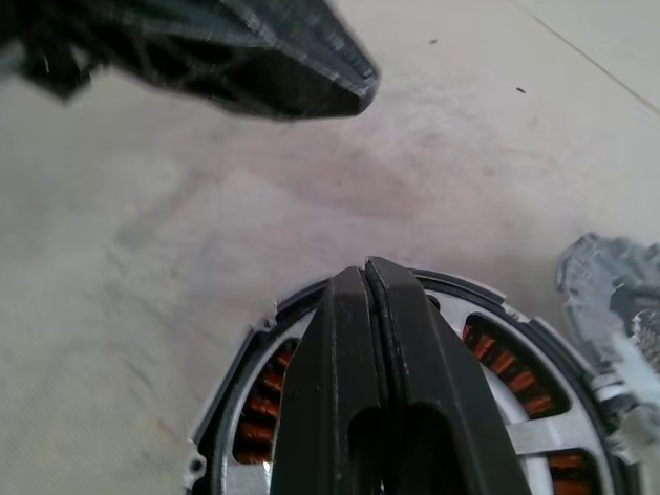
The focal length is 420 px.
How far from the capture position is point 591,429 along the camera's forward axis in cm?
9.4

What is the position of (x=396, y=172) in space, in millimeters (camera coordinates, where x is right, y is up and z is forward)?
(29, 33, 185)

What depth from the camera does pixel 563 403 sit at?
0.098 meters

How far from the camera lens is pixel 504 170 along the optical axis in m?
0.191

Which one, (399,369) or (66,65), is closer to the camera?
(399,369)

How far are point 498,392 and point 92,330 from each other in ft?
0.413

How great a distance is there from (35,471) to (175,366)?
4.4cm

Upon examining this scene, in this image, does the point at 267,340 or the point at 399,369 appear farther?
the point at 267,340

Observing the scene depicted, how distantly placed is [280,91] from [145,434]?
0.102 meters

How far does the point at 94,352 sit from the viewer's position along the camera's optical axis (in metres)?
0.132

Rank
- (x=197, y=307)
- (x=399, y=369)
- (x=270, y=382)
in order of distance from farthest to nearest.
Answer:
(x=197, y=307) > (x=270, y=382) > (x=399, y=369)

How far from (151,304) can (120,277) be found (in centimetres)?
1.7

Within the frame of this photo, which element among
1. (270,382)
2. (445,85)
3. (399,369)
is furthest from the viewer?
(445,85)

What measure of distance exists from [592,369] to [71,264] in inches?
6.62

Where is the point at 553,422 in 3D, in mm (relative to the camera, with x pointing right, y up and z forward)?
(52, -41, 96)

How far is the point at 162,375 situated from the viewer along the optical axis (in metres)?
0.129

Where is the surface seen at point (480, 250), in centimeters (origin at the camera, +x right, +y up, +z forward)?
(5.9, -0.1, 16.3)

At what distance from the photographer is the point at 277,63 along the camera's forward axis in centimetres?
7.9

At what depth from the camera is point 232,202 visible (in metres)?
0.170

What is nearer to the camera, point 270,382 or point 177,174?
point 270,382

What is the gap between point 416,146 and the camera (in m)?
0.195

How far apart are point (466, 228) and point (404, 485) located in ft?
0.414

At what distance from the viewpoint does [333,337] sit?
0.066m
